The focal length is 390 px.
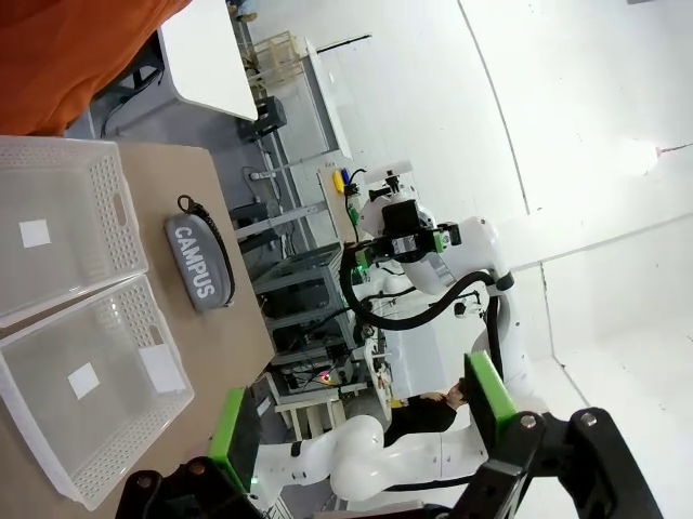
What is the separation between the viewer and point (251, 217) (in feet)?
8.398

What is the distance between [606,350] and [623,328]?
0.399 meters

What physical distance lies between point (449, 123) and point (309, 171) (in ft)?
5.380

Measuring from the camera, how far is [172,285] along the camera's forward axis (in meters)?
0.712

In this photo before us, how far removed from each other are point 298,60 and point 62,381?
13.291 ft

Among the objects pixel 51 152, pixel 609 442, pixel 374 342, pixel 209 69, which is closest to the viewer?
pixel 609 442

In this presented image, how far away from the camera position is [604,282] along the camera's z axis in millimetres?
4030

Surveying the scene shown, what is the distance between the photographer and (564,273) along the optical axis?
4.118m

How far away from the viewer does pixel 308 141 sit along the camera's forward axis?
4.272m

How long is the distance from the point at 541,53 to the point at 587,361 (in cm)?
365.3

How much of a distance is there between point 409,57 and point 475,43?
0.775 metres

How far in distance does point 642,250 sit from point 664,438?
2.365 metres

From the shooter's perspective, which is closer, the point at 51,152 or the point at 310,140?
the point at 51,152

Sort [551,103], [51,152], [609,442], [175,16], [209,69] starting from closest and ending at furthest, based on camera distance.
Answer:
[609,442] → [51,152] → [175,16] → [209,69] → [551,103]

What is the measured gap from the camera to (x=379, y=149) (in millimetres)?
4242

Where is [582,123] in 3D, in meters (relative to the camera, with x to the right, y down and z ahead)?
(2.656, -1.602, 3.679)

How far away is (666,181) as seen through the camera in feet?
11.599

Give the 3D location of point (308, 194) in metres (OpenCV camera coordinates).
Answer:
(-0.425, -0.790, 4.274)

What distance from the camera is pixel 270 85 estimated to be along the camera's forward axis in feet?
13.525

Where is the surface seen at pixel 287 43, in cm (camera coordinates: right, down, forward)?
(-66.6, -250.5, 391.5)

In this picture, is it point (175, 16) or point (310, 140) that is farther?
point (310, 140)

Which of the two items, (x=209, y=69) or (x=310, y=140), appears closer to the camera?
(x=209, y=69)

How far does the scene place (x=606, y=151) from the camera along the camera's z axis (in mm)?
3675
